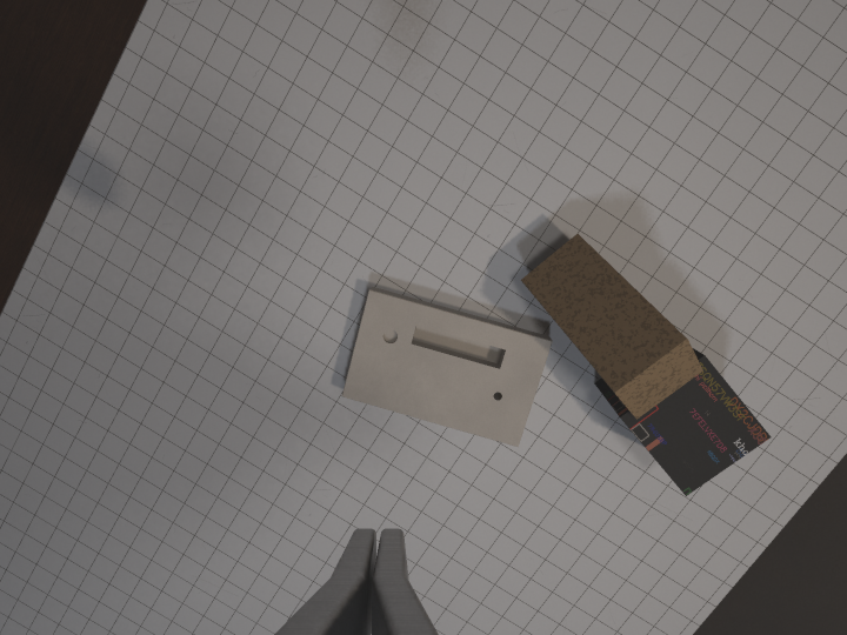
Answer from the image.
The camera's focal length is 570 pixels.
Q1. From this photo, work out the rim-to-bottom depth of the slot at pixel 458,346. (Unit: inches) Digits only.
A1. 0.5

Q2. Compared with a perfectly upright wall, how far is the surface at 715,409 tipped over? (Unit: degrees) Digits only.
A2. 90

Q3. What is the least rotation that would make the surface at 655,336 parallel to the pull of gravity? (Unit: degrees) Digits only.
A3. 42

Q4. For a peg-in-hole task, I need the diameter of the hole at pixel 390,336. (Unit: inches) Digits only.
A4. 0.4

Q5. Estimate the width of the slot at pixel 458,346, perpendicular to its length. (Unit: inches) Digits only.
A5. 0.5

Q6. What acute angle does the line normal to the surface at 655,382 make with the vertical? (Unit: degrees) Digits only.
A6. 42

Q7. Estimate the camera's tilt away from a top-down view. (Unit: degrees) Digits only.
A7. 11

